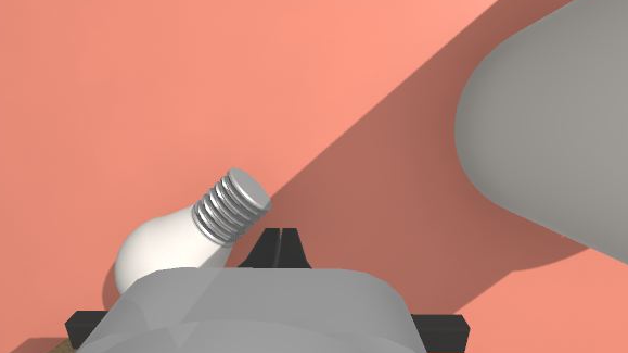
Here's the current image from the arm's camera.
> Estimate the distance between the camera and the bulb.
13.4 centimetres
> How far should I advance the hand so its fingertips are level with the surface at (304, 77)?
3.7 centimetres
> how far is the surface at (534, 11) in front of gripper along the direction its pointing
3.2 centimetres
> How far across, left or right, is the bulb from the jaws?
left: 3.6 centimetres
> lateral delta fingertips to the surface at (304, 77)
right: 1.0 centimetres
